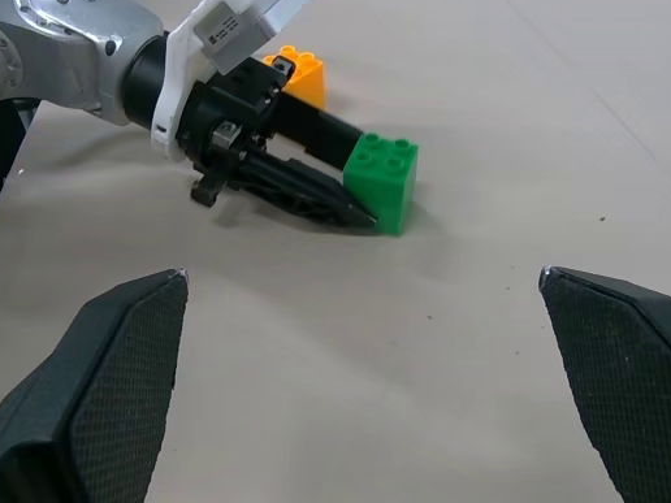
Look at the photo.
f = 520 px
**Question:** Tell me the distance from the camera to the surface at (385, 172).
**Answer:** 24.3 cm

**Question:** Tell me the distance from the camera to the surface at (103, 364).
**Answer:** 6.5 cm

**Question:** Tell me the distance from the camera to the surface at (301, 465).
**Answer:** 18.6 cm

**Question:** Tell me the distance from the camera to the surface at (211, 86).
**Answer:** 22.9 cm

**Question:** Tell me the distance from the camera to the surface at (411, 426).
**Answer:** 19.5 cm

**Question:** Tell me the distance from the camera to the surface at (319, 256).
**Answer:** 25.2 cm

